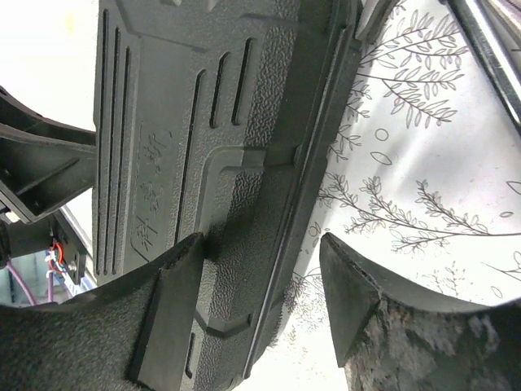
Operator: Along the image's horizontal, which way should someone push the shiny metal shaft @ (488, 49) to move it toward the textured lid @ (204, 147), right or left?
Robot: left
Operator: If the image were rotated a full 360 degrees, which side would the shiny metal shaft @ (488, 49) be on, left or right?
Robot: right
